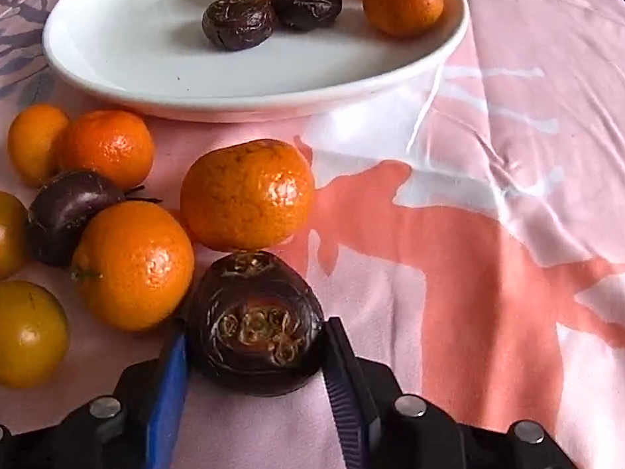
To find the orange fruit at [134, 259] in the image after spotting the dark wrinkled fruit at [256, 319], should I look left or right?
1. left
2. right
1
Which way, left or right, is the wrong direction to pan the camera to centre the white ceramic plate at [126, 37]?
1. left
2. right
2
If the photo were cut vertically halfway between the dark wrinkled fruit at [256, 319] and the orange fruit at [134, 259], would the orange fruit at [134, 259] be on the left or right piece?
1. left
2. right
1
